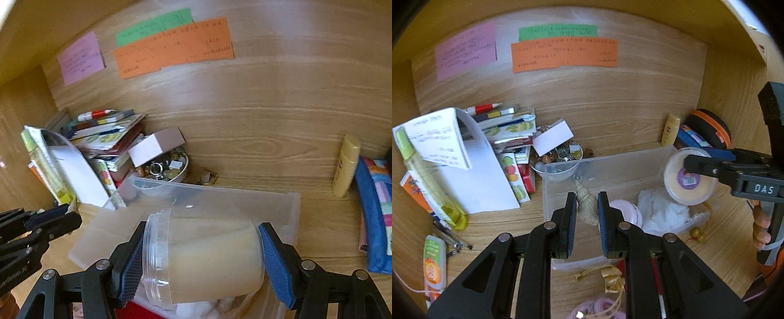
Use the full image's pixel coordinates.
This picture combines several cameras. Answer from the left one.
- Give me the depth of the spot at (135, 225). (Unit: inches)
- 12.3 in
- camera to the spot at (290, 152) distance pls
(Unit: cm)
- 30.3 cm
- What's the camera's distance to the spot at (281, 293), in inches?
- 2.5 in
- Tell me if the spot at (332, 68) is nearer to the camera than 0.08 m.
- no
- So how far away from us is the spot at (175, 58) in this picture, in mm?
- 277 mm
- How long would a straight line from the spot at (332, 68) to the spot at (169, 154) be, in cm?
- 30.0 cm
